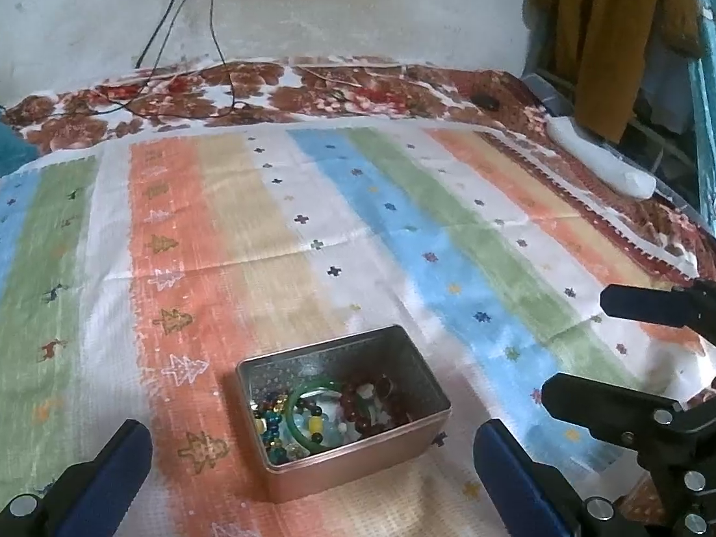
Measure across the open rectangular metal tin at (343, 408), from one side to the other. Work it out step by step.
Real span ≈ 11.1 cm
Edge pixels: (324, 340), (363, 476)
Span in the image = √((363 − 324)² + (476 − 340)²) = 141 px
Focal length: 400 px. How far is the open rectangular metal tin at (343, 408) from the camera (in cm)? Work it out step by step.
Distance = focal length × real span / span in the image = 400 × 11.1 / 141 = 31.5 cm
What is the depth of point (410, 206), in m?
0.593
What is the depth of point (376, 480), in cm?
29.7
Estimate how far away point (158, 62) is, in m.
0.865
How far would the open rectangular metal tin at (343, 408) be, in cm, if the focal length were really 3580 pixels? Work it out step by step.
Distance = focal length × real span / span in the image = 3580 × 11.1 / 141 = 281.8 cm
